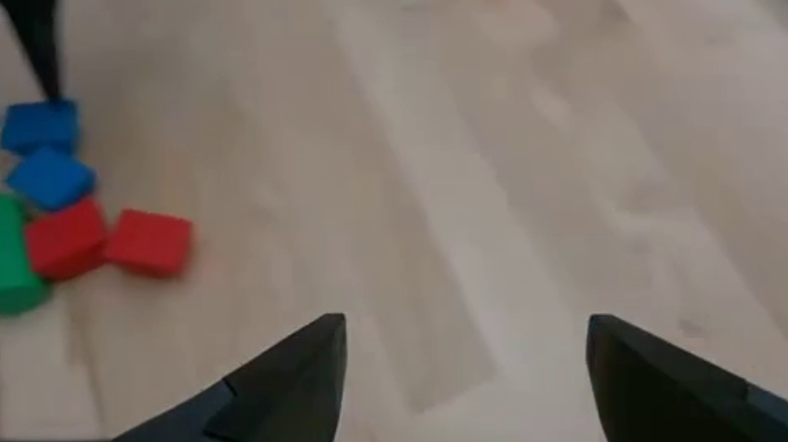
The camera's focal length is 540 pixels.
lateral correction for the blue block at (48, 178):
217 millimetres to the left
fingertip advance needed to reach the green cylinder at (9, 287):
140 millimetres
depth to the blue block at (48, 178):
293 millimetres
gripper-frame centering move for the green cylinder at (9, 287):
214 millimetres to the left / 58 millimetres down
